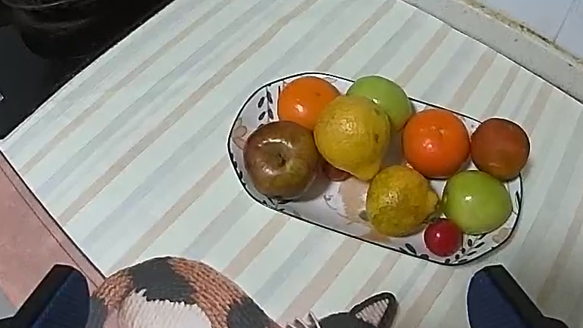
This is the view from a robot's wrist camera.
If objects are stored in an array ordered by image column, with index 0 at the left, which gets the last index: the small brownish round fruit near (497,142) or the brown apple near (279,153)? the small brownish round fruit
If you number the objects in this photo along a horizontal line so that the small brownish round fruit near (497,142) gets a larger number than the brown apple near (279,153), do you start counting from the left or right? left
To set a cup down right next to the reddish fruit near (442,238), which side of the image should it go on, left or right? right
